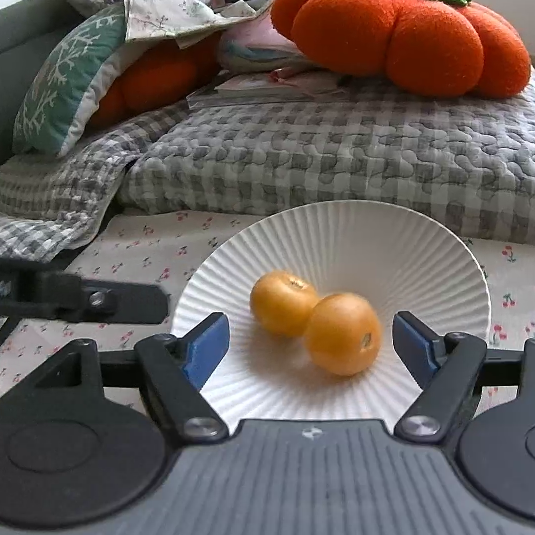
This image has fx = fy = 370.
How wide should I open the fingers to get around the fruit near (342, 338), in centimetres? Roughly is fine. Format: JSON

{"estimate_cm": 5}

